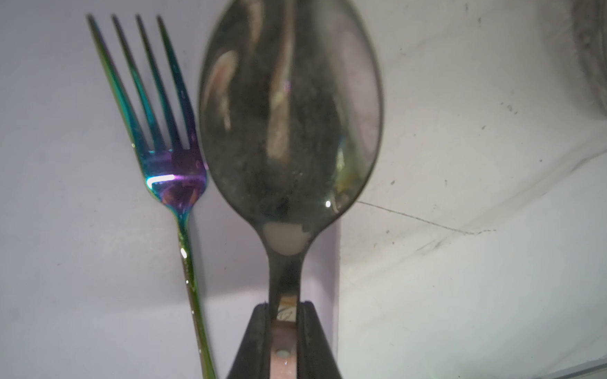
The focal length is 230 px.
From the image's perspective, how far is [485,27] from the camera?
0.109m

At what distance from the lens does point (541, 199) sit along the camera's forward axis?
0.154 meters

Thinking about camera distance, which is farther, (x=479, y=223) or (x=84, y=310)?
(x=479, y=223)

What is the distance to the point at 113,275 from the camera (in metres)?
0.090

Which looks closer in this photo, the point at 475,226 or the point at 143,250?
the point at 143,250

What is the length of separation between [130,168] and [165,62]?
0.037 metres

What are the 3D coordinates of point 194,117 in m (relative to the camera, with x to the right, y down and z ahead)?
(-0.040, -0.025, 0.082)

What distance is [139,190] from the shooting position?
0.084 m

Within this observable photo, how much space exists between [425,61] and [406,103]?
0.058 ft

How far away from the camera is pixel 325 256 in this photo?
4.77 inches

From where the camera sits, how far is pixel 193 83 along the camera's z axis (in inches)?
3.10

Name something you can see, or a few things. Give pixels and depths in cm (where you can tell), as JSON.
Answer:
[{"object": "iridescent fork", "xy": [173, 176], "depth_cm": 8.3}, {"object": "silver spoon", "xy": [290, 101]}]

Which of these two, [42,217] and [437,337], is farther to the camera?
[437,337]

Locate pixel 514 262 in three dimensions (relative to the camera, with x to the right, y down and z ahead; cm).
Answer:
(13.9, 4.5, 16.6)

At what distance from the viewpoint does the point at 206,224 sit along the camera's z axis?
9.6 centimetres

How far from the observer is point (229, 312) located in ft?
0.365

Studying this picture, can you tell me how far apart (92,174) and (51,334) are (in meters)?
0.068

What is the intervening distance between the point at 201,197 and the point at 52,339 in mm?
84
